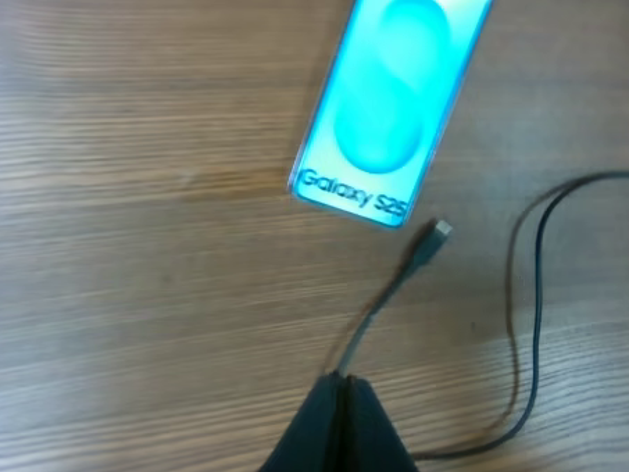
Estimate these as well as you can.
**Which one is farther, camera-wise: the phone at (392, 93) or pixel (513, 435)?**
pixel (513, 435)

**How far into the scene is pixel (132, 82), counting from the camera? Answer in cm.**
21.7

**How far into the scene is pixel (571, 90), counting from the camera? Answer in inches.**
10.4

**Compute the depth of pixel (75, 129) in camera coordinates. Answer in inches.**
8.6

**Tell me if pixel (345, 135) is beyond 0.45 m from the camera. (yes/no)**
no

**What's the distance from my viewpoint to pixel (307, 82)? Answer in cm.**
23.2

